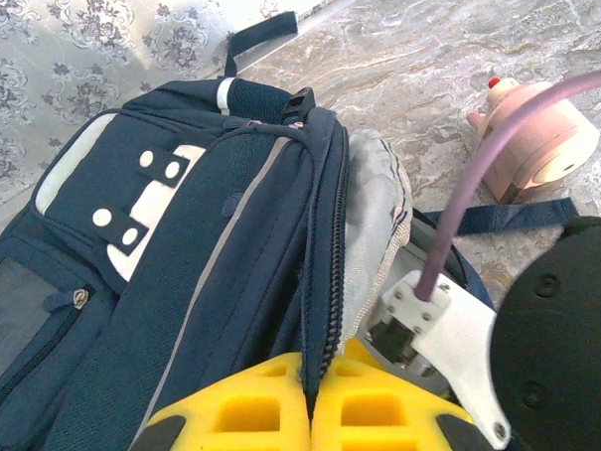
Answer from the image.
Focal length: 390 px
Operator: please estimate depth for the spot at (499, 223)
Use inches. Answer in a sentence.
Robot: The range from the camera to the spot at (499, 223) is 12.8 in.
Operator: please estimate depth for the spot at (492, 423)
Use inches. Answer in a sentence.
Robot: The range from the camera to the spot at (492, 423) is 6.0 in.
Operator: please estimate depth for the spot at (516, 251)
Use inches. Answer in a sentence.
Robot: The range from the camera to the spot at (516, 251) is 12.8 in.
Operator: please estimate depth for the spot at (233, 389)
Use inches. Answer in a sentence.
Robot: The range from the camera to the spot at (233, 389) is 2.8 in.
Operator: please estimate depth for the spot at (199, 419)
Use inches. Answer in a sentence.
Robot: The range from the camera to the spot at (199, 419) is 2.5 in.
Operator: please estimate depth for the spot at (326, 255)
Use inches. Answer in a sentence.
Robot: The range from the camera to the spot at (326, 255) is 3.4 in.
